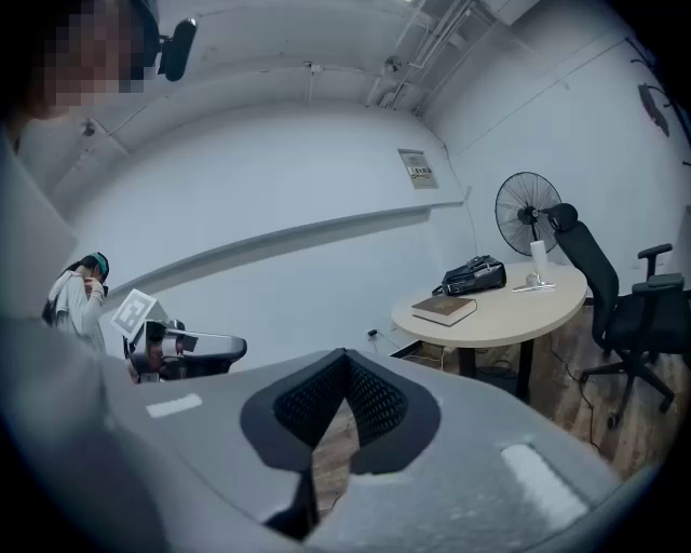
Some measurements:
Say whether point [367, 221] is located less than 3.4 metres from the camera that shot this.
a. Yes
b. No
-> a. Yes
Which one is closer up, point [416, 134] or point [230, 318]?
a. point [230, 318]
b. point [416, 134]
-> a. point [230, 318]
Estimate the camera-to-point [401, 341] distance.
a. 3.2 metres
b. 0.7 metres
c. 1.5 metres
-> c. 1.5 metres
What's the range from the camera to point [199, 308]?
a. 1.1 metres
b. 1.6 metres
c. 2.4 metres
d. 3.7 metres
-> a. 1.1 metres
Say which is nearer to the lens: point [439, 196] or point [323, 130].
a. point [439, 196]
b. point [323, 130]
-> b. point [323, 130]
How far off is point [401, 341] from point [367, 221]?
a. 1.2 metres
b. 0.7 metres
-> a. 1.2 metres
